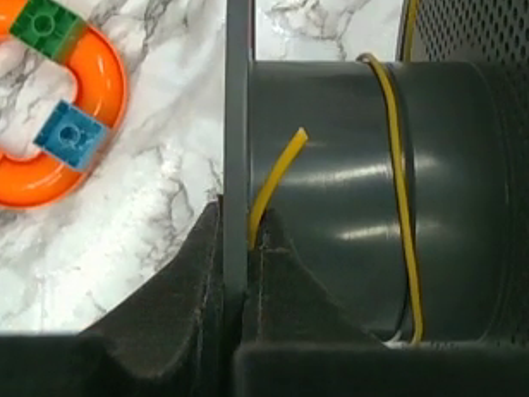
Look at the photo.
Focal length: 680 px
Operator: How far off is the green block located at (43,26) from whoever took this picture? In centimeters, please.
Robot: That's 40.6 cm.
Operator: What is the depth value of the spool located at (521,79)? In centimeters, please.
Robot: Approximately 15.3 cm.
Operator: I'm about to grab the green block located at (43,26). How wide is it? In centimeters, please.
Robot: That'd be about 3.7 cm.
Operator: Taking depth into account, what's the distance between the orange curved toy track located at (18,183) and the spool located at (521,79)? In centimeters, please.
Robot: ~34.5 cm
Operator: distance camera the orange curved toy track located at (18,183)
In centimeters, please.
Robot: About 41.8 cm.
